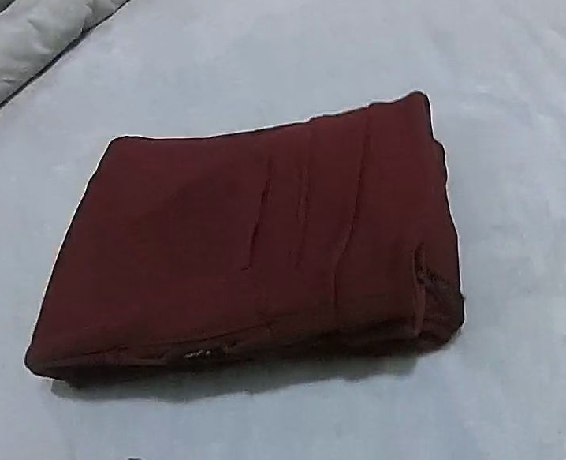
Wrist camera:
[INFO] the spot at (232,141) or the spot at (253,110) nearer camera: the spot at (232,141)
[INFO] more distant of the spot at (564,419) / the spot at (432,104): the spot at (432,104)
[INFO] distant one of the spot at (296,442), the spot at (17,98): the spot at (17,98)
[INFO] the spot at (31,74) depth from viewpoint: 74.2 cm
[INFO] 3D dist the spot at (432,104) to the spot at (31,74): 68.6 cm
